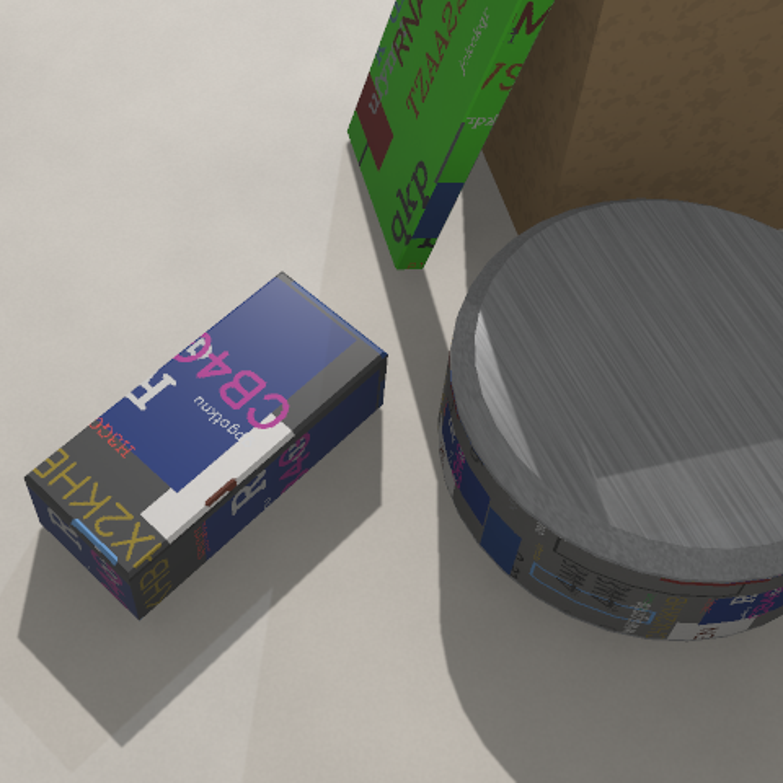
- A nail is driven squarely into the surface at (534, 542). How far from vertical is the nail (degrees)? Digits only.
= 90
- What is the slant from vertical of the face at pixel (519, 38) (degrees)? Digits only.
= 0
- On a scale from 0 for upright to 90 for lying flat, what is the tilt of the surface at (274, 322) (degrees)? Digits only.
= 90
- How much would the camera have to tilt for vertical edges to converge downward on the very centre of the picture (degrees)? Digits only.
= 33
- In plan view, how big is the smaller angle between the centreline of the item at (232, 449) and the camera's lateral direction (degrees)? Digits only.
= 48
